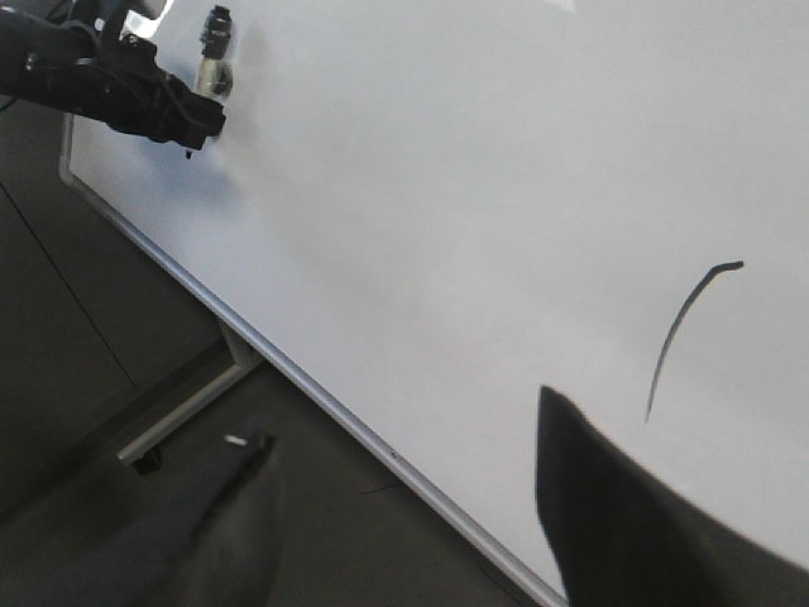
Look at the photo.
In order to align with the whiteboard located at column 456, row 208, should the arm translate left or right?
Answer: Right.
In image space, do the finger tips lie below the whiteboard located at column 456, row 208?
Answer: Yes.
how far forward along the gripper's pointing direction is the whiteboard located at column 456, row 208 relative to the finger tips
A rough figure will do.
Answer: Close to 13in.
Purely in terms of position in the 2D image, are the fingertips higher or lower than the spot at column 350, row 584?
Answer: In the 2D image, the fingertips appear higher than the spot at column 350, row 584.
